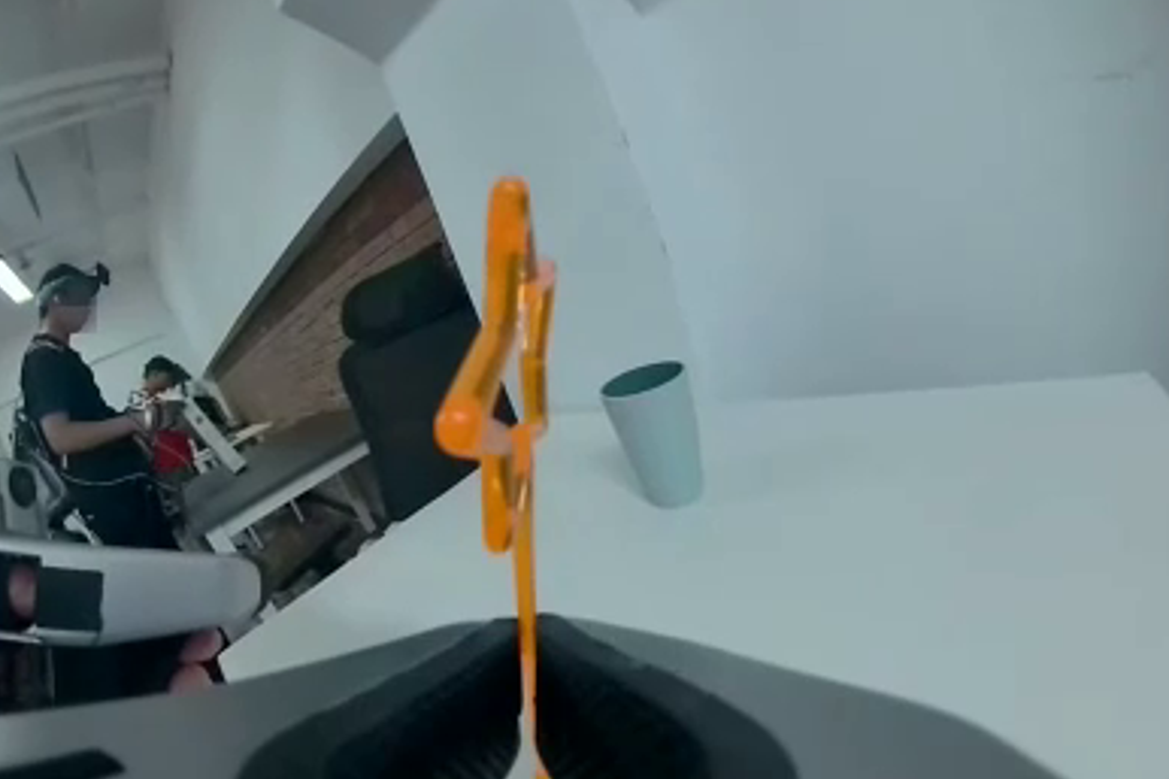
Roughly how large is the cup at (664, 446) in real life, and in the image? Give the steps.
Real size ≈ 13.5 cm
Endpoints: (638, 367), (684, 505)
Apparent size = sqrt((684 - 638)^2 + (505 - 367)^2) = 145 px
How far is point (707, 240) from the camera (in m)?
0.63
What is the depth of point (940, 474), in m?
0.28
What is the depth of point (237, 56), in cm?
119.7
